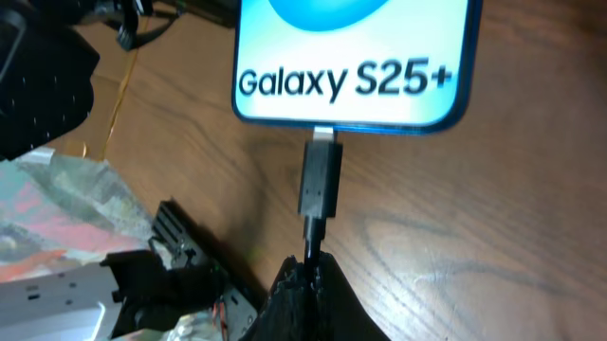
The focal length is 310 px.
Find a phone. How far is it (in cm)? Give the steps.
Location: (351, 65)
Edge pixels: (234, 67), (472, 67)
Apparent size = 472 - 234 = 238 px
Actual size ~ 6.6 cm
Distance = focal length * actual size / apparent size = 310 * 6.6 / 238 = 8.6 cm
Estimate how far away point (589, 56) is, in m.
0.240
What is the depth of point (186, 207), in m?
0.534
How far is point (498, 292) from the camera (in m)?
0.255
